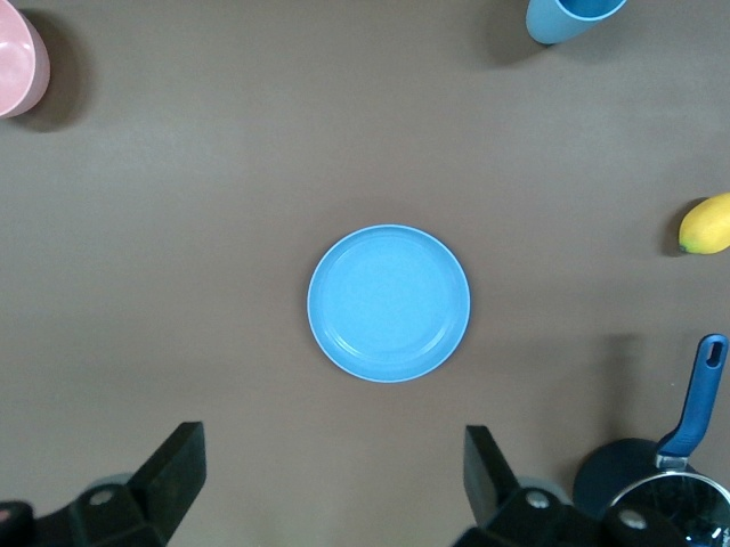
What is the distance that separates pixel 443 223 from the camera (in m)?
0.55

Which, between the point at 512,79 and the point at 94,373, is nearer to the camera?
the point at 512,79

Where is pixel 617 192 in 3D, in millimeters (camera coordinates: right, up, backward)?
(305, 102, -536)

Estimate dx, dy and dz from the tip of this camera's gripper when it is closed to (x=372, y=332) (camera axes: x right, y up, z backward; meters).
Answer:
(0.017, -0.013, -0.399)

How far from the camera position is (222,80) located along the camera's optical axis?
520 mm

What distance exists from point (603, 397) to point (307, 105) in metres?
0.53

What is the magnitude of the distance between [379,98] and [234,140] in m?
0.18

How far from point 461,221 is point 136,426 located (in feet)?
1.68

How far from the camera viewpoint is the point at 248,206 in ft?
1.79

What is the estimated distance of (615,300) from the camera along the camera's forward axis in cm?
55.9

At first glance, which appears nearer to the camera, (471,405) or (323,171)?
(323,171)

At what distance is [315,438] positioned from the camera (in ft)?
1.96

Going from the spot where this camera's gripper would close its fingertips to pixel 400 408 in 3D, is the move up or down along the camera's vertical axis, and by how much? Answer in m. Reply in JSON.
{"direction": "down", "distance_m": 0.118}

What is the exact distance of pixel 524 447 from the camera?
59.4cm

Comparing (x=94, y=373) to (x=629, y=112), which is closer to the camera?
(x=629, y=112)

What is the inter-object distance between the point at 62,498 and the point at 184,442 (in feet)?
2.19

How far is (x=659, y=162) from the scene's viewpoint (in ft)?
1.74

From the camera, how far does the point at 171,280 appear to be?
562 millimetres

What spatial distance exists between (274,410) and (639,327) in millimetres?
489

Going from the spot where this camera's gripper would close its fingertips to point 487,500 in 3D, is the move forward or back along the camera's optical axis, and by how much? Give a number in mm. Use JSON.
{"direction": "back", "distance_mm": 45}

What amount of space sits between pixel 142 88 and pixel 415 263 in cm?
39.1

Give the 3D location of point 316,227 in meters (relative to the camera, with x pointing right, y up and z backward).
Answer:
(-0.064, 0.060, -0.548)

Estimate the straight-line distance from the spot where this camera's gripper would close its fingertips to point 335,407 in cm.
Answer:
44.2

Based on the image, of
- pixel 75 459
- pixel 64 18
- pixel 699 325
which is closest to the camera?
pixel 64 18

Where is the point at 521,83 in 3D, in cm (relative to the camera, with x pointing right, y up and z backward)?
(18.1, 22.6, -51.7)

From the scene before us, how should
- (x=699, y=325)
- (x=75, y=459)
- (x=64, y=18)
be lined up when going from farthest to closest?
1. (x=75, y=459)
2. (x=699, y=325)
3. (x=64, y=18)

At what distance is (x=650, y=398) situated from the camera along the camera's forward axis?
0.58 m
